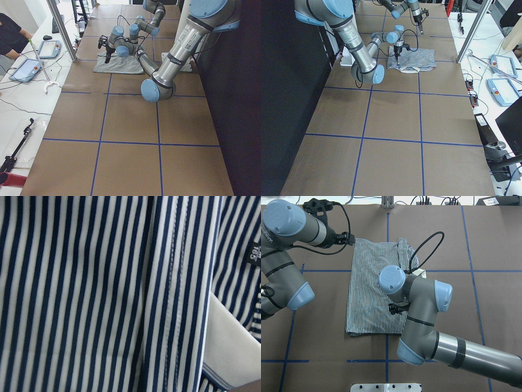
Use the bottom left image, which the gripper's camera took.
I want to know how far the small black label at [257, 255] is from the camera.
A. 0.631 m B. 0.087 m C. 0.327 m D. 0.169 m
D
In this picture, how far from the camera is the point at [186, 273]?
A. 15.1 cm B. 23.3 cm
A
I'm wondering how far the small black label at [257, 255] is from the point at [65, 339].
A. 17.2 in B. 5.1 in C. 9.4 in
B
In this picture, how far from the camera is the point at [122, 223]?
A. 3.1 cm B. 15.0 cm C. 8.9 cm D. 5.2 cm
B
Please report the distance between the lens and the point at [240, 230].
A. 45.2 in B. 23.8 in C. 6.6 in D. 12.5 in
C
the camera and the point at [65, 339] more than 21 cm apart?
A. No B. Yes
A
